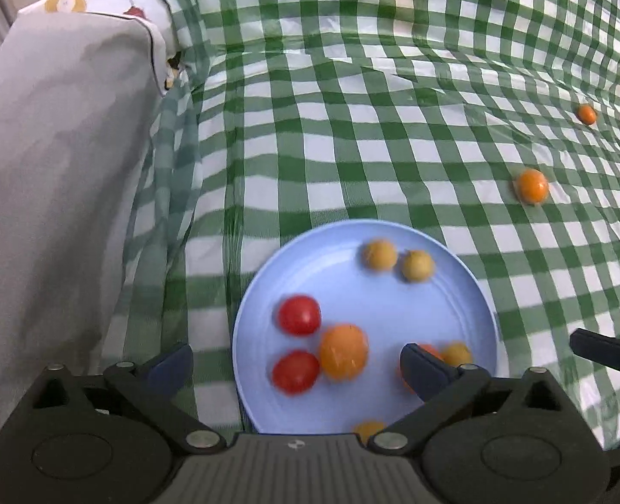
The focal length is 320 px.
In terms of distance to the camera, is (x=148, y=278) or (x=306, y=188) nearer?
(x=148, y=278)

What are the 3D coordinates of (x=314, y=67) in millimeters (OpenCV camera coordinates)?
(8, -249, 379)

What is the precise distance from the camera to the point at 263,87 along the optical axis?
14.20 inches

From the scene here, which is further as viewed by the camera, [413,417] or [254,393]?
[254,393]

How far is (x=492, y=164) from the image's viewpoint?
1.055 ft

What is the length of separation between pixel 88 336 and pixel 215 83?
345mm

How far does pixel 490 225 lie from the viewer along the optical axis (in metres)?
0.286

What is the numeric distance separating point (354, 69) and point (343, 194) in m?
0.208

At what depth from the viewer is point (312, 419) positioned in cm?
20.0

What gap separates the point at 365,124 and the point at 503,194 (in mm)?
174

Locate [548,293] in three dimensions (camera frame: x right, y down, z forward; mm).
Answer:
(236, 38, 248)

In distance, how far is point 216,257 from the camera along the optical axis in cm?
24.4

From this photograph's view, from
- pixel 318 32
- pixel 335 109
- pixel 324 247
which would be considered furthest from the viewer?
pixel 318 32

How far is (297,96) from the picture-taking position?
0.351 meters

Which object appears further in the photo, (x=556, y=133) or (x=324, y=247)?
(x=556, y=133)

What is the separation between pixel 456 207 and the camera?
295 millimetres

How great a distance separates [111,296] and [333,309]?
0.188 m

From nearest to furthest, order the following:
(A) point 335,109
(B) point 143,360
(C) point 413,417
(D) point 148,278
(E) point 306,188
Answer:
(C) point 413,417 < (B) point 143,360 < (D) point 148,278 < (E) point 306,188 < (A) point 335,109

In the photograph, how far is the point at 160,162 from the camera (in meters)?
0.274

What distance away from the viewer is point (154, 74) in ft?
1.078

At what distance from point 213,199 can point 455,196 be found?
0.236m

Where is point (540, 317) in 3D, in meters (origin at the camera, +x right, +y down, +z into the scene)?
(0.216, 0.058, 0.237)

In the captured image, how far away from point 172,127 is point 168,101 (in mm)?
50
